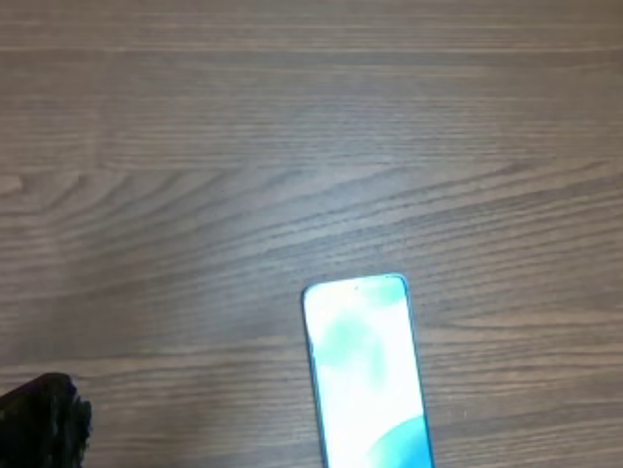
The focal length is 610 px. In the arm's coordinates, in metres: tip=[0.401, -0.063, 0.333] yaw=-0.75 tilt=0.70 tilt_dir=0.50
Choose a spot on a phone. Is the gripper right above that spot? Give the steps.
Phone: at (373, 433)
Spot straight below the gripper: (249, 341)
Error right in the image ~ 0.086 m
Error up in the image ~ -0.061 m
Image right, in the arm's axes = (cos(yaw), sin(yaw)) = (cos(-0.75), sin(-0.75)) = (0.732, -0.682)
Image up, in the arm's axes = (-sin(yaw), cos(yaw)) = (0.682, 0.732)
Move = error right * image right + error up * image up = 0.086 * (0.732, -0.682) + (-0.061) * (0.682, 0.732) = (0.021, -0.103) m
Target = tip + move = (0.401, -0.063) + (0.021, -0.103) = (0.422, -0.166) m
Length of the move = sqrt(0.021**2 + (-0.103)**2) = 0.105 m
Lined up (within 0.02 m)? 0.105 >= 0.02, so no
